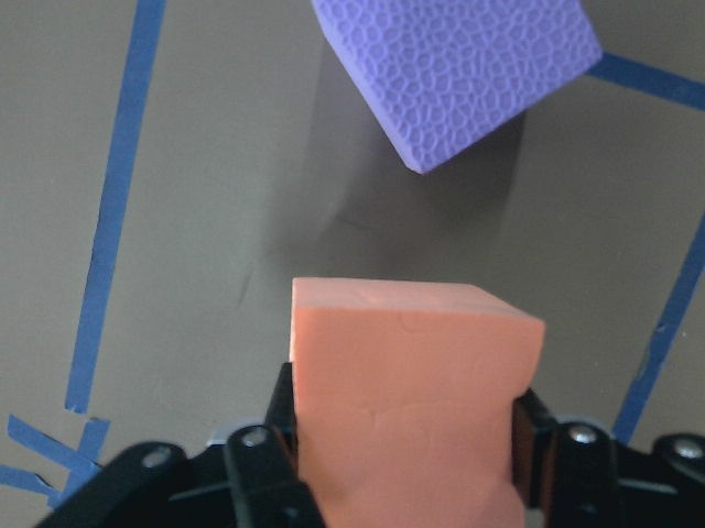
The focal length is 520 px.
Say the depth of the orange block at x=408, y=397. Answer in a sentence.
The camera is 12.7 cm from the orange block at x=408, y=397.

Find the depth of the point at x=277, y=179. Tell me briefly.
About 20.5 cm from the camera.

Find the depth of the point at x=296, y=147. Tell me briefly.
20.3 cm, roughly.

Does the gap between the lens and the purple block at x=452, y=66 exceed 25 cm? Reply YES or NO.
NO

